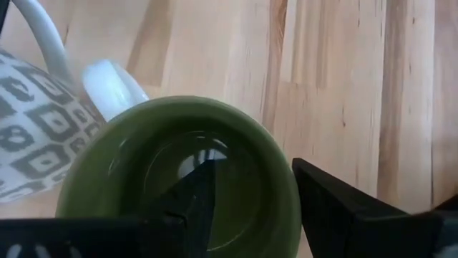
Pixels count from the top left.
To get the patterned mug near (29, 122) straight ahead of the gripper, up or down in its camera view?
Up

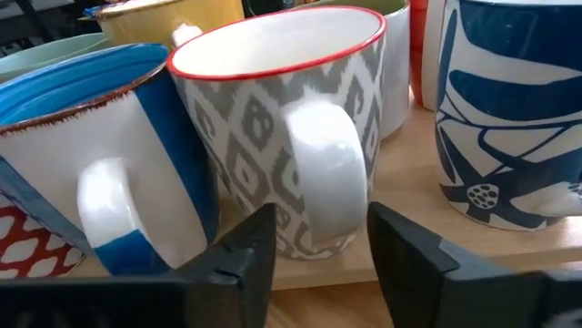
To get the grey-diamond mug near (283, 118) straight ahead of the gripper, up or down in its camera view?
Up

